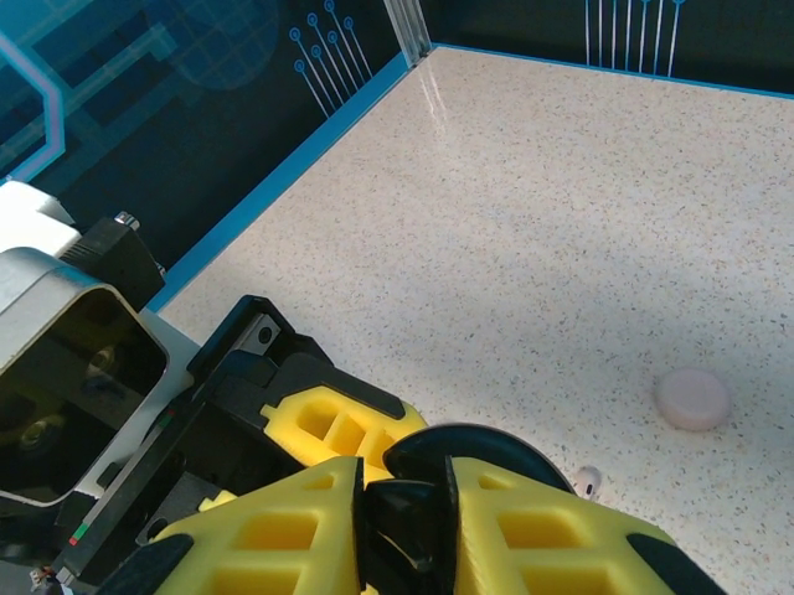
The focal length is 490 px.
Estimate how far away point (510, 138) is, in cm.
61.9
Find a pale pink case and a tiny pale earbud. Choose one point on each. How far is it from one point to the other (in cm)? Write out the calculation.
Pale pink case: at (694, 401), depth ≈ 37.2 cm
Tiny pale earbud: at (588, 477), depth ≈ 37.1 cm
Offset in the image plane ≈ 10.1 cm
Depth offset = 37.2 - 37.1 = 0.1 cm
Straight-line distance = √(offset in the image plane² + depth offset²) = √(10.1² + 0.1²) = 10.1 cm
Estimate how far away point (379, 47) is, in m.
0.83
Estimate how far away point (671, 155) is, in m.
0.52
